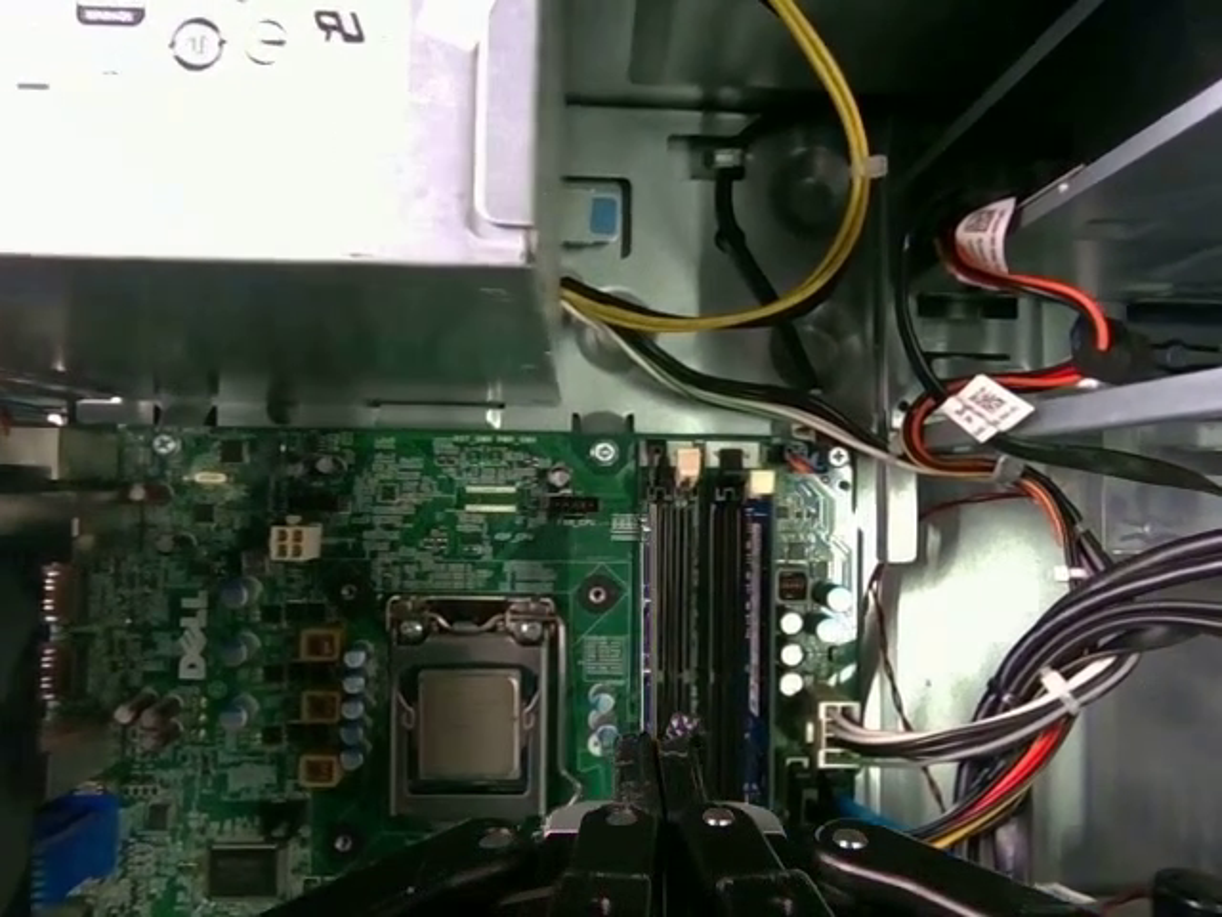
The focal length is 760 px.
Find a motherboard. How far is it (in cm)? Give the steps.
Position in the image: (350, 640)
Edge pixels: (73, 671), (850, 678)
Apparent span = √((850 − 73)² + (678 − 671)²) = 777 px
True span ≈ 23.3 cm
Depth = focal length × true span ÷ apparent span = 760 × 23.3 ÷ 777 = 22.8 cm
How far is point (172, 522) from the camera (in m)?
0.226
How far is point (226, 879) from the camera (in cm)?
22.2
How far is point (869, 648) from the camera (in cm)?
24.4
